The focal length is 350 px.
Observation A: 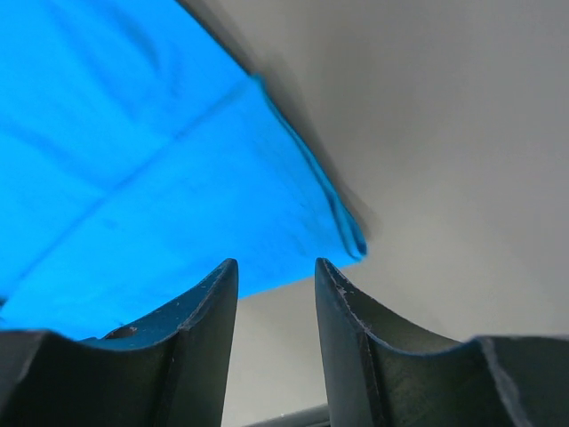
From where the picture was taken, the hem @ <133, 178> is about 22.7 centimeters away.
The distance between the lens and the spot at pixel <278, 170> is 18.9 centimeters.
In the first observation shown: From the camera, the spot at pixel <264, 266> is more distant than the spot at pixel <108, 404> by 18.4 centimeters.
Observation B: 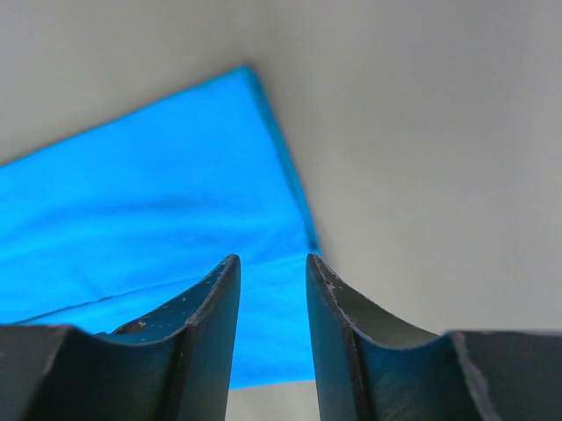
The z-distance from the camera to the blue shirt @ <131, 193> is 23.0 centimeters.
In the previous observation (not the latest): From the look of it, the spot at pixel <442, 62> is 14.1 centimeters from the camera.
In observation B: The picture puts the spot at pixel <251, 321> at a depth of 26.0 centimeters.
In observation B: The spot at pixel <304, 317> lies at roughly 25.4 centimeters from the camera.
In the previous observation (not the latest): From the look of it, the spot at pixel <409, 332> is 7.4 centimeters from the camera.
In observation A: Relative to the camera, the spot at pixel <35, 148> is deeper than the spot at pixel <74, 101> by 3.3 centimeters.
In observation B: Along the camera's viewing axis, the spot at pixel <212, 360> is 8.1 centimeters out.
